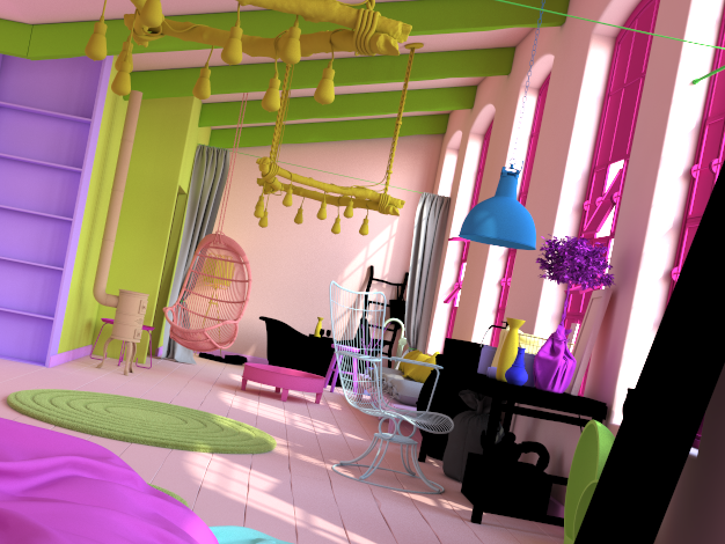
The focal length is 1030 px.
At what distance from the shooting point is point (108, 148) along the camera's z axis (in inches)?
410

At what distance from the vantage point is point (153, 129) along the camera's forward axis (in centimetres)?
1169

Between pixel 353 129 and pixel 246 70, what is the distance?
14.1ft

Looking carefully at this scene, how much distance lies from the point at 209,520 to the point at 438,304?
852 cm

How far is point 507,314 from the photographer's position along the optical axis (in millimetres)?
9007

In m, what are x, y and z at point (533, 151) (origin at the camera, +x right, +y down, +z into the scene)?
(1.68, -1.19, 10.29)

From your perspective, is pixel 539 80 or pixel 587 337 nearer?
pixel 587 337

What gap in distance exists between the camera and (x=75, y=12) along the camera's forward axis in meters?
8.42

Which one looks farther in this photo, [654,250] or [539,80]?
[539,80]

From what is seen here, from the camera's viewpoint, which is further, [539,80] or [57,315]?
[539,80]

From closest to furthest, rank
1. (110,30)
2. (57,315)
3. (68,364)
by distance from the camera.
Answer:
(110,30), (57,315), (68,364)

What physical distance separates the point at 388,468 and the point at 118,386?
2954mm

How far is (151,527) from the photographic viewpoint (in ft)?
9.55

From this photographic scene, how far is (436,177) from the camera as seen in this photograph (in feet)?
50.0

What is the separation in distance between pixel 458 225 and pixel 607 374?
22.7 feet

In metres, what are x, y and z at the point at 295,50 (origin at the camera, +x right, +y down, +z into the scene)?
(-0.32, -1.05, 4.91)

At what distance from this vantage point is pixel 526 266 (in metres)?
8.69

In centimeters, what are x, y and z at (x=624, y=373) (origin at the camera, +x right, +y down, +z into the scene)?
(151, 59, 601)

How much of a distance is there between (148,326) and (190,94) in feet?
8.56

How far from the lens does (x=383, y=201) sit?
34.3 feet

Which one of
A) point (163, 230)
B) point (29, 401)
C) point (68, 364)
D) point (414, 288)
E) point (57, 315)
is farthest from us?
point (414, 288)

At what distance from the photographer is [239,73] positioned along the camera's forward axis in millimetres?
10819

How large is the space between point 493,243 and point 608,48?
2.04m
